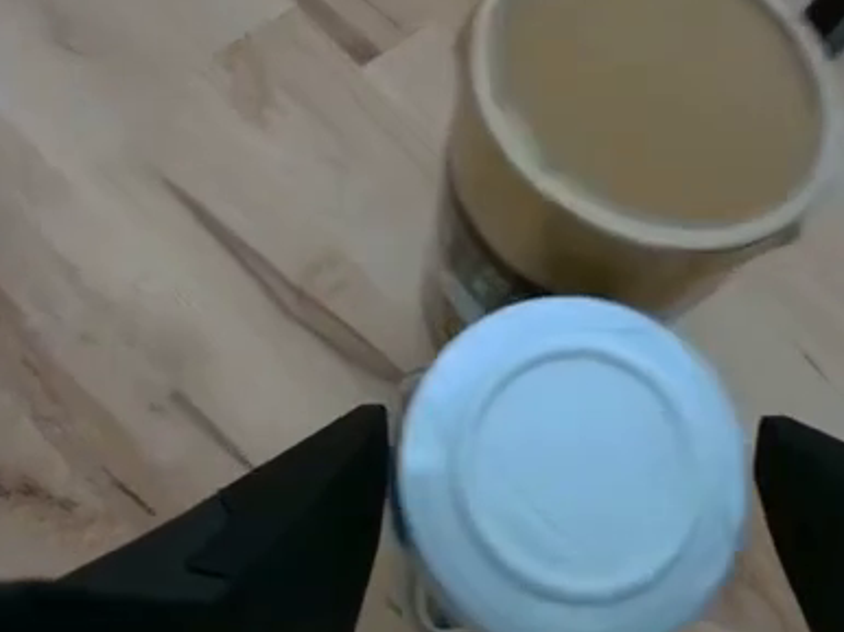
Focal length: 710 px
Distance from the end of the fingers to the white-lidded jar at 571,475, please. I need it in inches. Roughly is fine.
1 in
